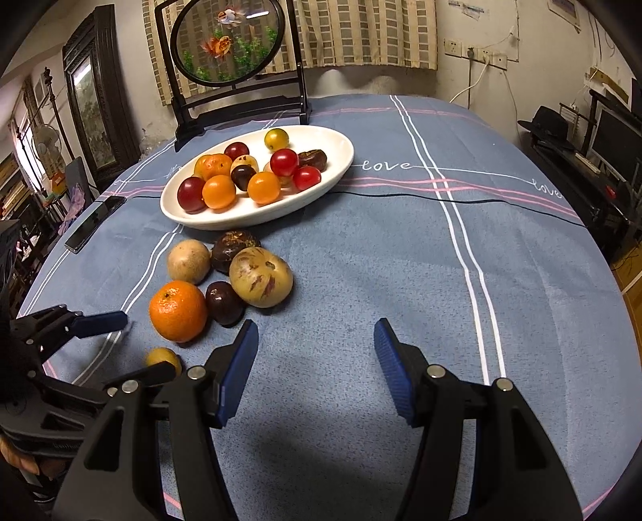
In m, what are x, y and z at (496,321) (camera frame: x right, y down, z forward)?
(0.125, 0.042, 0.136)

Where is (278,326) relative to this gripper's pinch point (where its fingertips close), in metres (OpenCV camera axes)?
(-0.028, 0.008, 0.035)

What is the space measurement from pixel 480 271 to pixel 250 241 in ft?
0.63

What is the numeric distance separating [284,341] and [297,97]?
1.841 ft

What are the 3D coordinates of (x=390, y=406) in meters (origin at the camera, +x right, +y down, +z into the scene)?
(0.041, 0.082, 0.117)

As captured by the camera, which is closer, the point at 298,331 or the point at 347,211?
the point at 298,331

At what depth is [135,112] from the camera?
1099 mm

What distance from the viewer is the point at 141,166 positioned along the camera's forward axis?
1.539ft

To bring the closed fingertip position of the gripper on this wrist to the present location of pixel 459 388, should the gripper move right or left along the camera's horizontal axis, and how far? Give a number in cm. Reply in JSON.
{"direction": "right", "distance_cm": 4.5}

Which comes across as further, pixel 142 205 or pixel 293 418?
pixel 142 205

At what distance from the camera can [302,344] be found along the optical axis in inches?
6.03

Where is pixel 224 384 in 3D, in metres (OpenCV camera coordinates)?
(-0.031, 0.041, 0.071)

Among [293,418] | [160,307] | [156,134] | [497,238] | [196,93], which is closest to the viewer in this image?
[293,418]

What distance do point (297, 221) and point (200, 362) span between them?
15.4cm

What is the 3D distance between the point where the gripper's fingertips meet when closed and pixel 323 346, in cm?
2.7

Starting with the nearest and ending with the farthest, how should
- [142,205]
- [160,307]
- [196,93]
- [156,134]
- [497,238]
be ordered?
[160,307], [497,238], [142,205], [196,93], [156,134]

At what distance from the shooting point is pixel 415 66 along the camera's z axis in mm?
733

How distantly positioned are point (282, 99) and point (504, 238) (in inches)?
21.91

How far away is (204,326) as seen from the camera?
0.525 ft

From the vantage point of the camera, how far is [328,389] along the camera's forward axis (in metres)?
0.13

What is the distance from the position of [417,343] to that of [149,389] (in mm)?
144

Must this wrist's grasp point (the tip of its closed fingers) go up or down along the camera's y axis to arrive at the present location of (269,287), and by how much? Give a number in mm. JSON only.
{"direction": "up", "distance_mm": 20}

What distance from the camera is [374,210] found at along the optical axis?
234 mm

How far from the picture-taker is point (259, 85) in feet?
1.54

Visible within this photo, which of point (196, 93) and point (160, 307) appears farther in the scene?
point (196, 93)

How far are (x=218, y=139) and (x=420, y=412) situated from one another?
23.18 inches

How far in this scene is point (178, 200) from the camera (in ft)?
0.84
